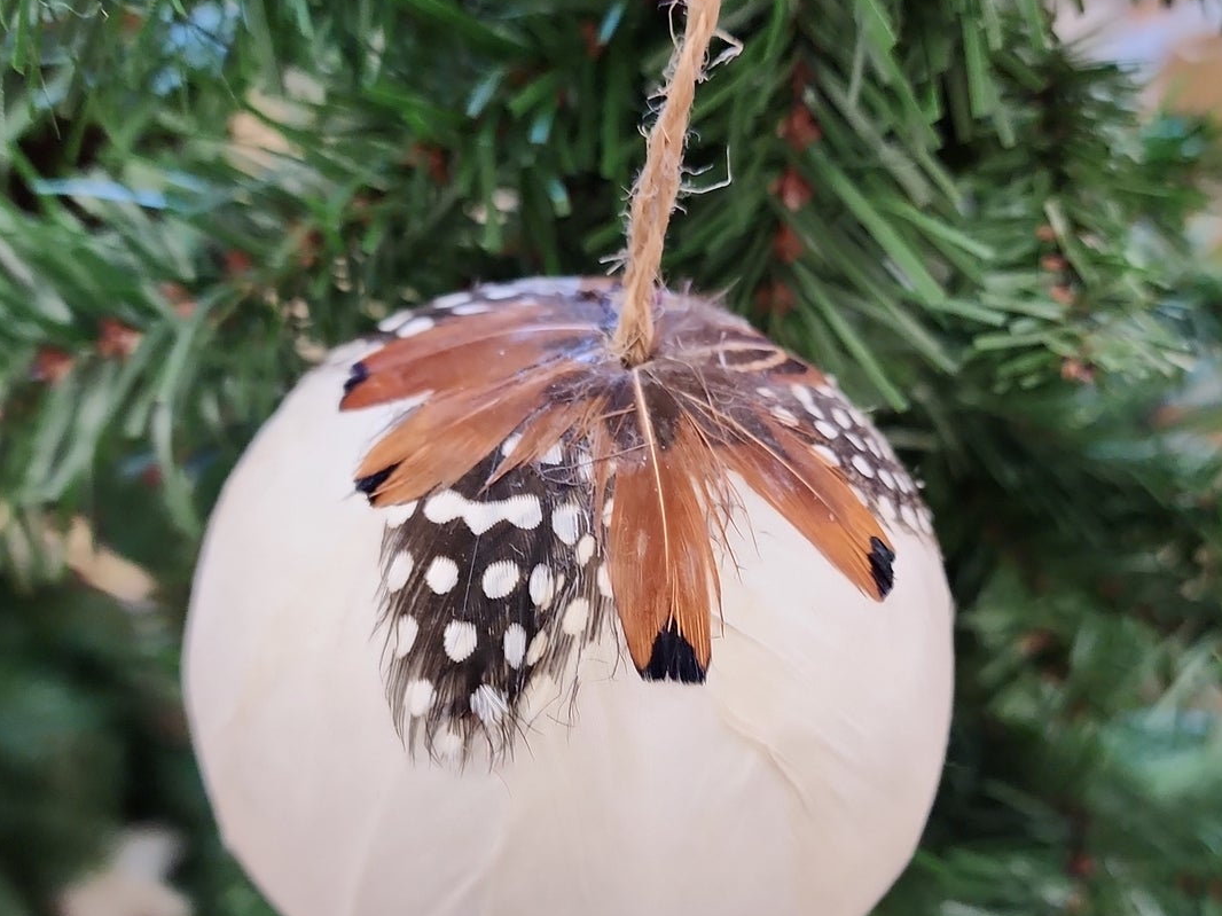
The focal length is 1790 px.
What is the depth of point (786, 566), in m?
0.187
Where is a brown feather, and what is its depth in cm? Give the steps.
Pixel: (660, 539)
Endpoints: (637, 377), (676, 679)
Span in pixels = sqrt((676 - 637)**2 + (679 - 377)**2) = 305 px
Real span ~ 3.1 cm
Distance = focal length * real span / span in pixels = 1790 * 3.1 / 305 = 18.2 cm
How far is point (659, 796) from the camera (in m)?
0.182
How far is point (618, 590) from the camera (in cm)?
18.1
